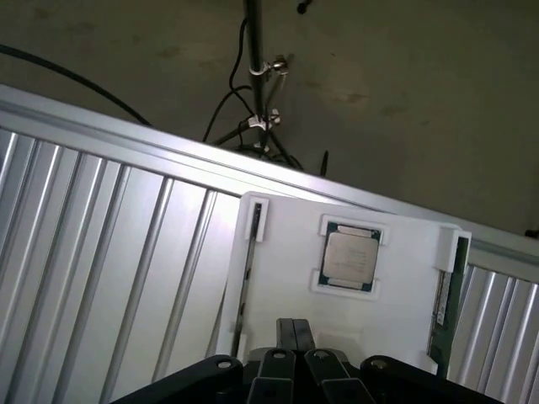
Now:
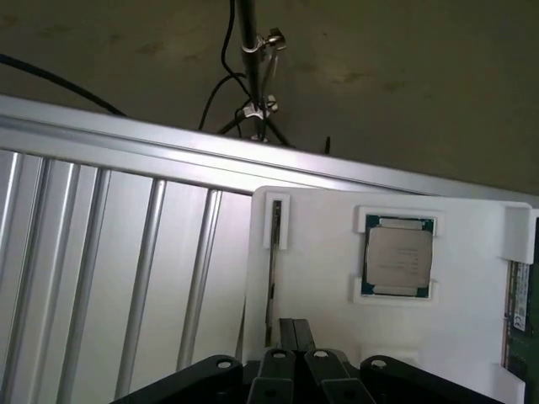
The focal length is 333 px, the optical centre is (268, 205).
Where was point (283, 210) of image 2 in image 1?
[262, 211]
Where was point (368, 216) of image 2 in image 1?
[329, 223]
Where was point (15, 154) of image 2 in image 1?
[57, 147]
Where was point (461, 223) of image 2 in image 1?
[403, 236]
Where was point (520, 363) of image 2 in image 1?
[437, 350]
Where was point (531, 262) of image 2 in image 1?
[452, 271]
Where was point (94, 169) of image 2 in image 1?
[118, 165]
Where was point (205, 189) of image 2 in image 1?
[204, 189]
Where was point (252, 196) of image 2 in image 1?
[240, 198]
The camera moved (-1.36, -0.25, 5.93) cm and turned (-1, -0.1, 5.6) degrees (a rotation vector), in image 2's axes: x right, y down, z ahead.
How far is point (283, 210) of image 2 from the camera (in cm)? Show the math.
Same point in image 1: (262, 211)
Lens distortion: small
Without the rotation = (262, 211) rotated by (1, 0.1, -5.6) degrees = (263, 206)
Shift in x = 263 − 283 = -20 px
Pixels from centre = 263 − 268 = -5 px
Depth = (focal length × move right − pixels from centre × move ahead) / shift = (333 × (-1.36) − (-5) × 5.93) / (-20) = (-452.88 − (-29.65)) / (-20) = -423.23 / (-20) = 21.2 cm
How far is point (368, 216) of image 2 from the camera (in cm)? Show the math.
Same point in image 1: (329, 223)
Lens distortion: small
Without the rotation = (329, 223) rotated by (1, 0.1, -5.6) degrees = (331, 211)
Shift in x = 331 − 368 = -37 px
Pixels from centre = 331 − 268 = 63 px
Depth = (focal length × move right − pixels from centre × move ahead) / shift = (333 × (-1.36) − 63 × 5.93) / (-37) = (-452.88 − 373.59) / (-37) = -826.47 / (-37) = 22.3 cm
